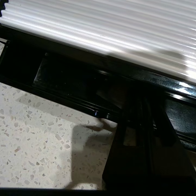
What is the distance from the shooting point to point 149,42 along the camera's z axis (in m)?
0.09

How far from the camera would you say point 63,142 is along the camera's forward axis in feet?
0.55

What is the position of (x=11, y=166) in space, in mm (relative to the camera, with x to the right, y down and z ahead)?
(-78, 64, 176)

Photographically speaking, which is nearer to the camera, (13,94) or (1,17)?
(1,17)

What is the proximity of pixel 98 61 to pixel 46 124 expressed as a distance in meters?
0.10

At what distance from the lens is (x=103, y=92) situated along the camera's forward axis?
0.15 metres

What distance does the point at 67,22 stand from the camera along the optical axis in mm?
107

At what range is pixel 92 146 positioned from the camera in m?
0.16

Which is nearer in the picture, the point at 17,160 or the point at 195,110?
the point at 195,110

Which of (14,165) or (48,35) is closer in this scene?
(48,35)

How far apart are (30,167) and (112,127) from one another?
8.3 cm

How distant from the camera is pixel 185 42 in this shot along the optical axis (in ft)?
0.29

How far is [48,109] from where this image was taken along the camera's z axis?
0.577 ft

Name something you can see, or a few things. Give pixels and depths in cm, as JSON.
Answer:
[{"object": "white ribbed lid", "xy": [169, 35], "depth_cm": 9.1}]

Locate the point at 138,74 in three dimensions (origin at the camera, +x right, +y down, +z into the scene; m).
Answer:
(0.022, -0.012, 0.091)

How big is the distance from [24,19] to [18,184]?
142mm

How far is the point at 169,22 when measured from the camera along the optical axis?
0.301 ft
